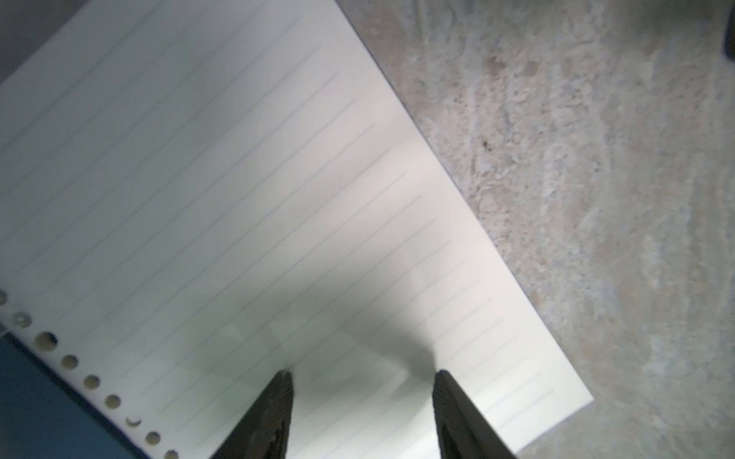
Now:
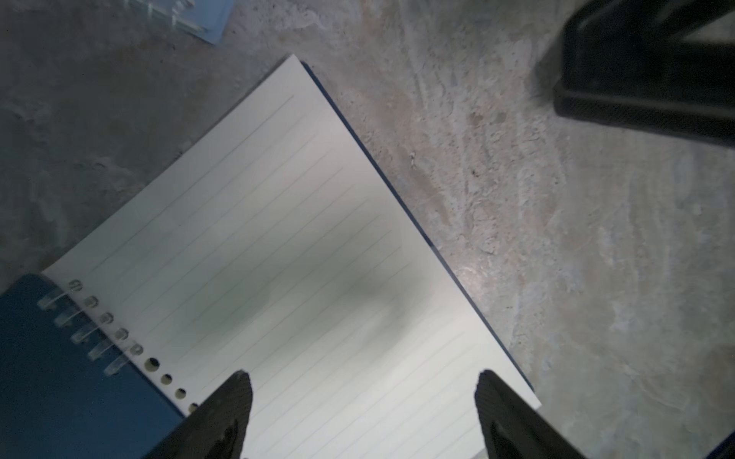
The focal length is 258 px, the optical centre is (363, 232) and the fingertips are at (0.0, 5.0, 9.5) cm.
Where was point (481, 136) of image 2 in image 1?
[501, 93]
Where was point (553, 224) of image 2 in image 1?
[586, 226]
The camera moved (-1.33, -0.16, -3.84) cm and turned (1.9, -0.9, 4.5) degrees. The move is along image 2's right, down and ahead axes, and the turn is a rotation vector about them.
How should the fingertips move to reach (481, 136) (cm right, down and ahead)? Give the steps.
Match in image 1: (501, 93)
Lens distortion: small
Without the rotation = (501, 93) rotated by (-1.9, 0.9, -4.5) degrees = (493, 92)
Disparity in y = 92 - 136 = -44 px
Pixels from centre = 92 - 232 = -140 px
Depth = (focal length * move down - pixels from centre * move ahead) / disparity = (258 * (-0.16) - (-140) * (-3.84)) / (-44) = (-41.28 - 537.6) / (-44) = -578.88 / (-44) = 13.2 cm
Right of the camera ~ 6.1 cm
Down from the camera ~ -4.6 cm
Offset = (right, down, depth) - fingertips = (6.1, -4.6, 13.2) - (0.0, 5.0, 9.5) = (6.1, -9.6, 3.7) cm
Between the fingers? no
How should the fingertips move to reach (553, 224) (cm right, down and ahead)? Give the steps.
Match in image 1: (586, 226)
Lens distortion: small
Without the rotation = (586, 226) rotated by (-1.9, 0.9, -4.5) degrees = (592, 217)
Disparity in x = 592 - 553 = 39 px
Pixels from centre = 592 - 363 = 229 px
Depth = (focal length * move right - pixels from centre * move ahead) / disparity = (258 * (-1.33) - 229 * (-3.84)) / 39 = (-343.14 - (-879.36)) / 39 = 536.22 / 39 = 13.7 cm
Right of the camera = (x - centre x) * depth / focal length = (553 - 363) * 13.7 / 258 = 10.1 cm
Down from the camera = (y - centre y) * depth / focal length = (224 - 232) * 13.7 / 258 = -0.4 cm
Offset = (right, down, depth) - fingertips = (10.1, -0.4, 13.7) - (0.0, 5.0, 9.5) = (10.1, -5.4, 4.2) cm
Between the fingers? no
